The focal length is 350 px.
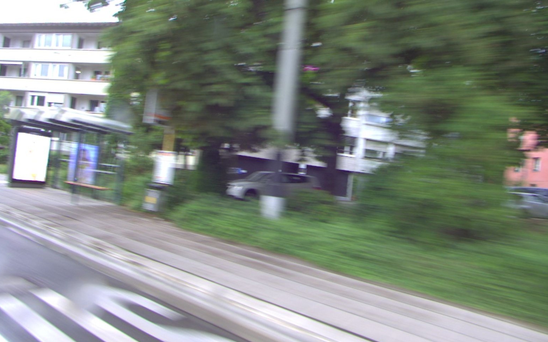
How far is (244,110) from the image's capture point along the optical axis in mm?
9571

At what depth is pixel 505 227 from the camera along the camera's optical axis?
19.7 feet

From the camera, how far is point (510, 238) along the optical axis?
6332 millimetres

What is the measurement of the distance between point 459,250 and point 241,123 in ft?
18.0

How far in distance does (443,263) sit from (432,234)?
61 centimetres

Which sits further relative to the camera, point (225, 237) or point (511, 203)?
point (225, 237)

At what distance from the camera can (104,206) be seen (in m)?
10.8

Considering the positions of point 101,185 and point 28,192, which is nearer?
point 28,192

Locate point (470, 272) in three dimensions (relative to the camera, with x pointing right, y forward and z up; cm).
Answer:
(313, 537, -157)

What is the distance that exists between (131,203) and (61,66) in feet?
105

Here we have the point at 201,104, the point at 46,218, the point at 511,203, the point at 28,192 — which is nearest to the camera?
the point at 511,203

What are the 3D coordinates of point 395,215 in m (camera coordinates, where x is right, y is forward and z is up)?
(2.53, 7.07, -0.90)

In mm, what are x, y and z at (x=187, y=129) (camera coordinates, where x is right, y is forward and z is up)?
(-2526, 10295, 1155)

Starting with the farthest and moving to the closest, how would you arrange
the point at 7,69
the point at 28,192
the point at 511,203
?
the point at 7,69, the point at 28,192, the point at 511,203

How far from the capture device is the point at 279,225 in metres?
7.91

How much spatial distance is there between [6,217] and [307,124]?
7513mm

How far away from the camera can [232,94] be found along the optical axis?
8.53m

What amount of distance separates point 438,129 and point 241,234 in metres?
5.29

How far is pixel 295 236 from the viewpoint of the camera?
7.34 metres

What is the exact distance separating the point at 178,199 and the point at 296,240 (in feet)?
16.7

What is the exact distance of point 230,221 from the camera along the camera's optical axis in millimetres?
8273

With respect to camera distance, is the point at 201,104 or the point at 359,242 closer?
the point at 359,242

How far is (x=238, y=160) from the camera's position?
27.0m
